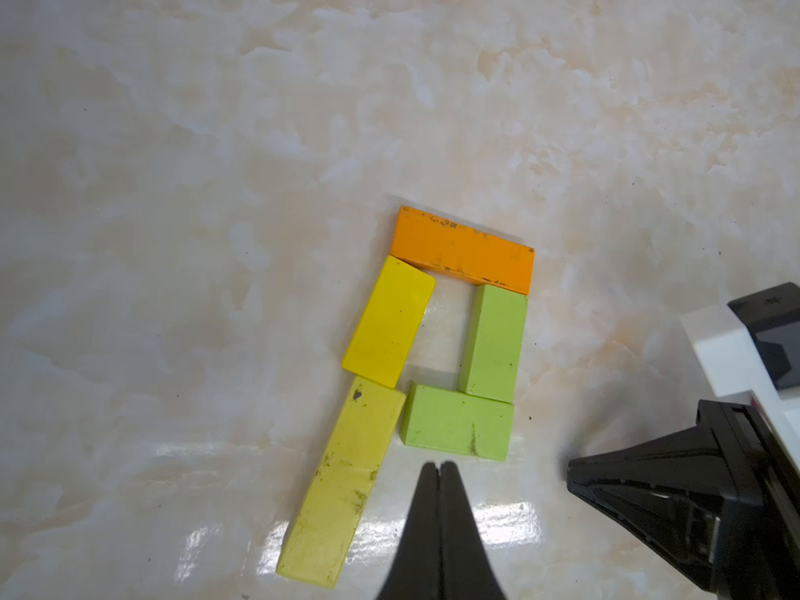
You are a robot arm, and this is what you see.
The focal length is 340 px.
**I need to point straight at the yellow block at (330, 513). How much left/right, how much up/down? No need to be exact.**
Left 5cm and down 7cm

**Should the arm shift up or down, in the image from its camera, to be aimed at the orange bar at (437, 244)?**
Up

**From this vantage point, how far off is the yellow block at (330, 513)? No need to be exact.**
16cm

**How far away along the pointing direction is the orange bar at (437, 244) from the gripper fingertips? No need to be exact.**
12cm

